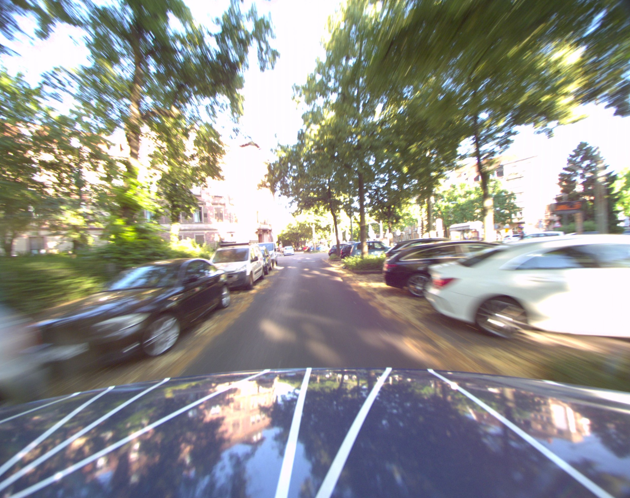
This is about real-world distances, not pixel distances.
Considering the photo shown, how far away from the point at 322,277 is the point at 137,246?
25.0ft

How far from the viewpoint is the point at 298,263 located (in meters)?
20.7

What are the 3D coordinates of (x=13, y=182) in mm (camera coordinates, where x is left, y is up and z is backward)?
(18020, 3935, -13622)

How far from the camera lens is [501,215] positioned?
51.4 meters

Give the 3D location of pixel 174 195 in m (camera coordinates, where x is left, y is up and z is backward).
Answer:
(7.25, 2.75, -11.92)

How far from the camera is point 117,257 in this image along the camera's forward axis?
7657mm

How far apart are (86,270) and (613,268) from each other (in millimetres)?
10408

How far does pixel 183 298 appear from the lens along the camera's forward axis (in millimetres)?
4272

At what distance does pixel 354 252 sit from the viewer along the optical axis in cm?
1555

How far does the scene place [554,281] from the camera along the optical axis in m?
3.22

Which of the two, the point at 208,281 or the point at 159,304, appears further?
the point at 208,281

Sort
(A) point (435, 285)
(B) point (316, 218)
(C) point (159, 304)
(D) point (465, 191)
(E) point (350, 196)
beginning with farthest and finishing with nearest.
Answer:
(D) point (465, 191) > (B) point (316, 218) > (E) point (350, 196) > (A) point (435, 285) > (C) point (159, 304)

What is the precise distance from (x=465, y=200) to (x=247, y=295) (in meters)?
57.3

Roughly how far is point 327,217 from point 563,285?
146 ft

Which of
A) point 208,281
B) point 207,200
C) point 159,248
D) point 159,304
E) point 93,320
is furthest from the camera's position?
point 207,200

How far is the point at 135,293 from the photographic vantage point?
159 inches

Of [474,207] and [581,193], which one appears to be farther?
[474,207]

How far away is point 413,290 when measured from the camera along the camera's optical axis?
6382 millimetres

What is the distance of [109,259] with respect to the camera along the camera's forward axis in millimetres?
7562

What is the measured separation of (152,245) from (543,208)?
76.9 metres

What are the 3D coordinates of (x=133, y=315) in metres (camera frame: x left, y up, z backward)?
(2.58, -0.93, -3.27)

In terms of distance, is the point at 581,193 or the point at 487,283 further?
the point at 581,193

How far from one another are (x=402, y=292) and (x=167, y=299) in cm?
633
